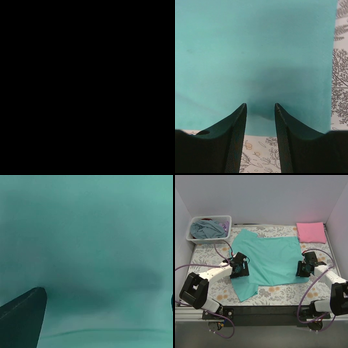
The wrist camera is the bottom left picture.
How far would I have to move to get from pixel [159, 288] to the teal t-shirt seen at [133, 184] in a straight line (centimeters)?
roughly 7.2cm

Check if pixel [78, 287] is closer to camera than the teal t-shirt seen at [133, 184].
No

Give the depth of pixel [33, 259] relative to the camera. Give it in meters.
Around 0.161m.

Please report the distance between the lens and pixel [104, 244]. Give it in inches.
6.1in, roughly.

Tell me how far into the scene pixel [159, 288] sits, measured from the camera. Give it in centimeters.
Roughly 17.0cm from the viewpoint.

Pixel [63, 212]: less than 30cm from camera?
Yes

